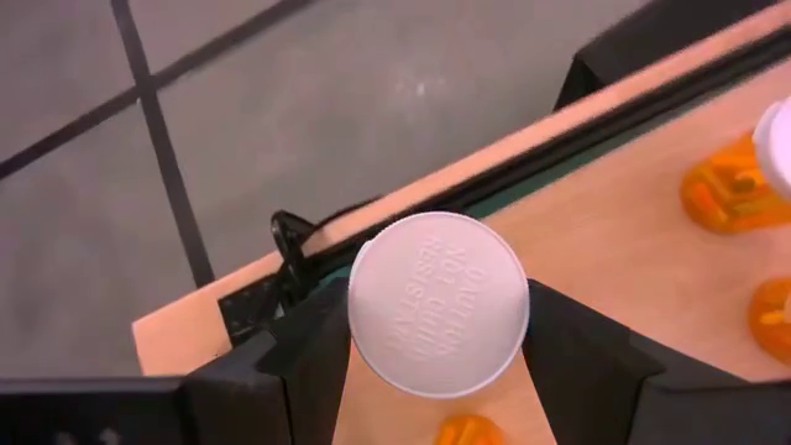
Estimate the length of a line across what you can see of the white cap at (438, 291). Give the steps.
Actual size ≈ 4.4 cm
Edge pixels: (438, 211), (438, 398)
Size in pixels = 398 - 211 = 187 px
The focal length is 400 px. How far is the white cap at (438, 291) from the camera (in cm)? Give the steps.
Distance = focal length · actual size / size in pixels = 400 · 4.4 / 187 = 9.4 cm
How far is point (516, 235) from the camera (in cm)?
20.4
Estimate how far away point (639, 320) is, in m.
0.187
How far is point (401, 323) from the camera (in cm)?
9.4
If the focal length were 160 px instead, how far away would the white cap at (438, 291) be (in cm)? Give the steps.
Distance = focal length · actual size / size in pixels = 160 · 4.4 / 187 = 3.8 cm
